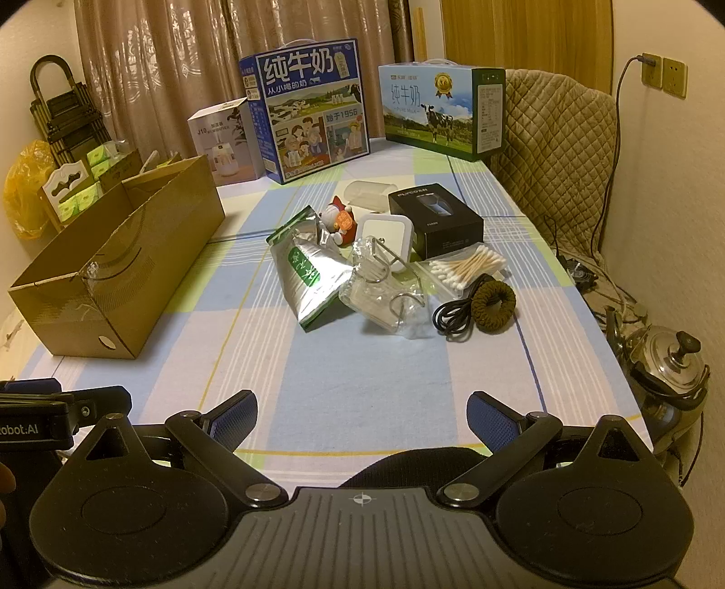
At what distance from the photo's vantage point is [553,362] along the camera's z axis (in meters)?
0.267

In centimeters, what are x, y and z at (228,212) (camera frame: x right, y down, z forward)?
(-25.6, -19.0, 58.6)

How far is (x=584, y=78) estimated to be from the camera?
1.987 ft

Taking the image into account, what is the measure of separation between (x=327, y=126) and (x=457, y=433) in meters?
0.625

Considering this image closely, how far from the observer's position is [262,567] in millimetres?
38

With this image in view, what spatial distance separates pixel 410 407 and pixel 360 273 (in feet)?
0.430

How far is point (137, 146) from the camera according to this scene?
59.87 inches

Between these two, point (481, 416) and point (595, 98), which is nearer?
point (481, 416)

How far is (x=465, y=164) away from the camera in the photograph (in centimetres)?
62.0

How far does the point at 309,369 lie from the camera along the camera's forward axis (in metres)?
0.299

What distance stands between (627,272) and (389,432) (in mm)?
918

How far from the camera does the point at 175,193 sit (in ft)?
1.332

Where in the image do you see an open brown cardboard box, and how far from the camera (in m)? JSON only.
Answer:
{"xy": [113, 272], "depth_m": 0.294}

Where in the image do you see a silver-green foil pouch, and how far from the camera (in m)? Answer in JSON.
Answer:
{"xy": [308, 280], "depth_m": 0.348}

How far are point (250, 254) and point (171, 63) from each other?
1.700 metres

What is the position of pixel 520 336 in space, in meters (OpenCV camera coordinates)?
(0.148, 0.023, 0.295)

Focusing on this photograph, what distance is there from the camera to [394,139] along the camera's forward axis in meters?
0.757

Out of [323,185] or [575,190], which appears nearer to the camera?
[323,185]

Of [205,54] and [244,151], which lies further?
[205,54]
